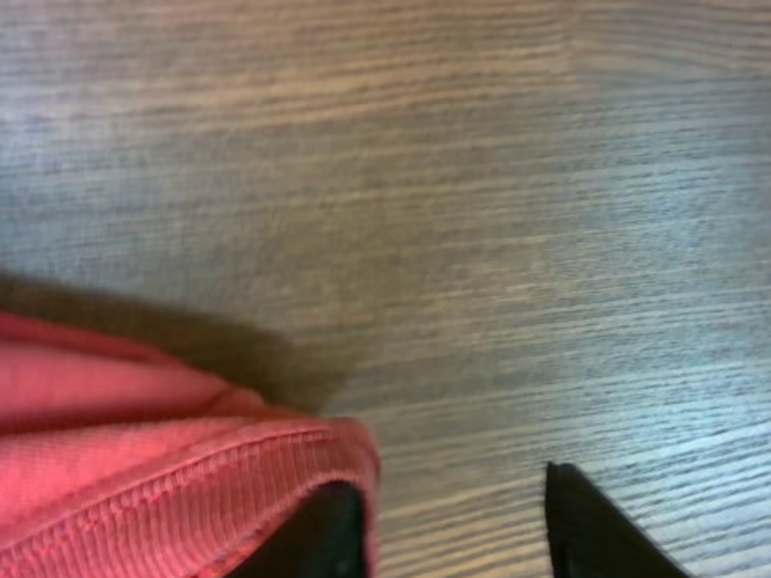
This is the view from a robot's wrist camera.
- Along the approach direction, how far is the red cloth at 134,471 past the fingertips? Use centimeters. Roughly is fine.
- That'd be 2 centimeters.
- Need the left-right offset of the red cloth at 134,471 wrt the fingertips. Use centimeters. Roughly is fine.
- 8 centimeters left, approximately.
